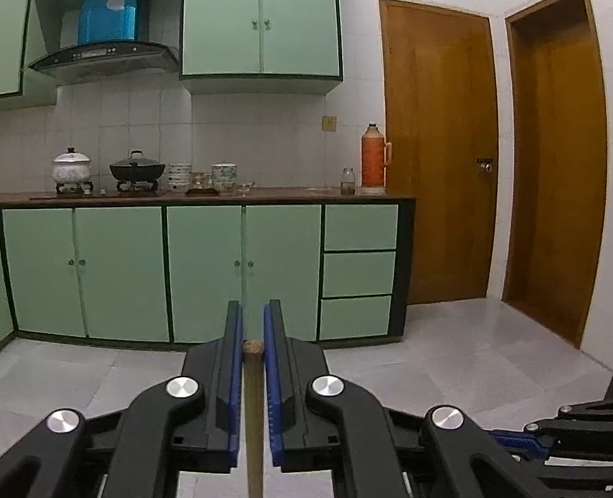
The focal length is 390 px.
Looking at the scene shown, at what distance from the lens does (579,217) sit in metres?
1.911

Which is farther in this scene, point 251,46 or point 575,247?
point 575,247

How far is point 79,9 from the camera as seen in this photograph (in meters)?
1.768

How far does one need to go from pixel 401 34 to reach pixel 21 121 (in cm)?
254.5

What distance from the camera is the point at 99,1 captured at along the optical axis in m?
1.556

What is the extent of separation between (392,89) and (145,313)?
6.332 ft

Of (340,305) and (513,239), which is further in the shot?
(513,239)

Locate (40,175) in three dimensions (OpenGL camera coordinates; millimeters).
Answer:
(-1672, 441, -1992)

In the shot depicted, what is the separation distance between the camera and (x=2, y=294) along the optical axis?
61.67 inches

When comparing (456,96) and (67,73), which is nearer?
(67,73)

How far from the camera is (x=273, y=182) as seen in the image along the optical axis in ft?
7.334

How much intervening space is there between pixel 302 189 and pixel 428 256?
1.030 metres

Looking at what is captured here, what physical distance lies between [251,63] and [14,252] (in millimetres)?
1557

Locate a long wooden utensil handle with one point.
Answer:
[254,464]

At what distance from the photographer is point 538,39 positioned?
2.006m

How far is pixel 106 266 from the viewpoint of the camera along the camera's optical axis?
1683mm

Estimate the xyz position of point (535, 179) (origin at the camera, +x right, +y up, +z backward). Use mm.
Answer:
(1646, 438, -2364)

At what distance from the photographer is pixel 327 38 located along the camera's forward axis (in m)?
1.679
